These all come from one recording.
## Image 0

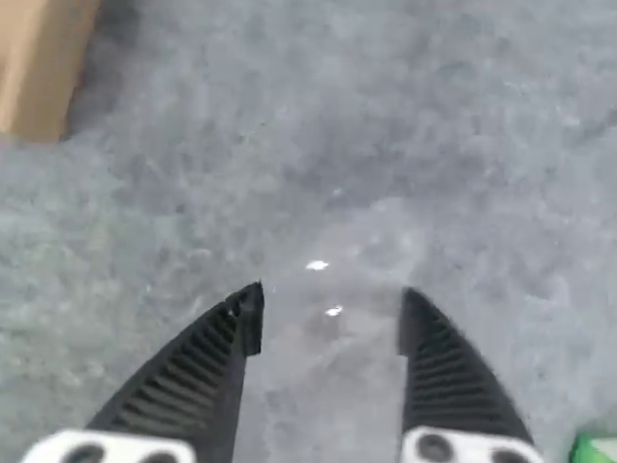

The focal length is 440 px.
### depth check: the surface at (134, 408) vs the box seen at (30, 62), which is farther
the box seen at (30, 62)

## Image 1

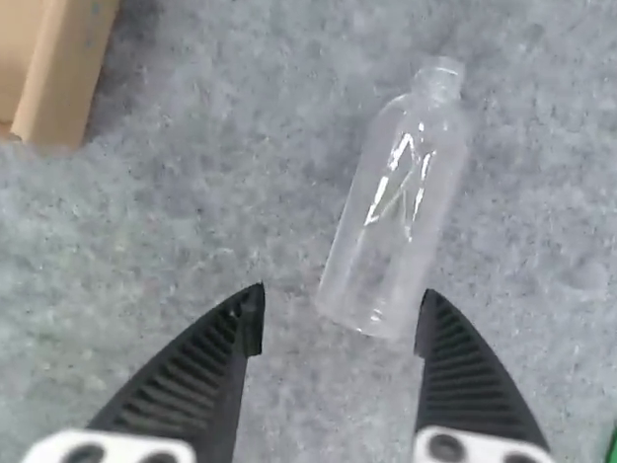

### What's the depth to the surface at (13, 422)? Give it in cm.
about 18.8 cm

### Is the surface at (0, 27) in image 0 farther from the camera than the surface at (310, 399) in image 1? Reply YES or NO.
NO

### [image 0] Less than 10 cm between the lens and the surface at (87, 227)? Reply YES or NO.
NO

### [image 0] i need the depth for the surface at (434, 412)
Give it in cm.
about 9.0 cm

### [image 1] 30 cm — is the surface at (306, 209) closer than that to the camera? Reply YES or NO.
YES

